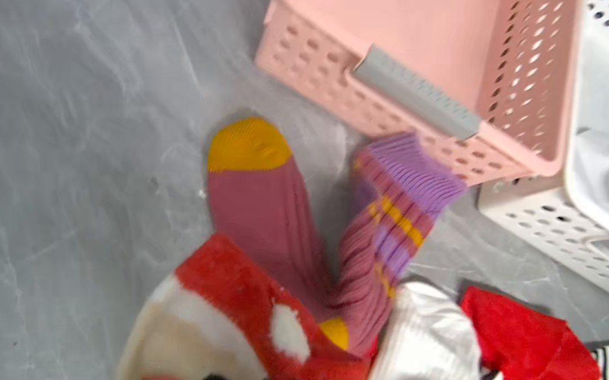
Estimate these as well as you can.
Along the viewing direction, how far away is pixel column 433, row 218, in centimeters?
Around 29.7 centimeters.
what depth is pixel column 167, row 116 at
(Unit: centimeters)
Around 24.4 centimeters.
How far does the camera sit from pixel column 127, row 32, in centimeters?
Around 24.7 centimeters.
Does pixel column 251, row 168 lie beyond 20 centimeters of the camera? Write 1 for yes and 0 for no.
1
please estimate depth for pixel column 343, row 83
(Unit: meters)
Around 0.254 meters.
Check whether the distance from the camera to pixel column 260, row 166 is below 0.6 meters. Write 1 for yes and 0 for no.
1
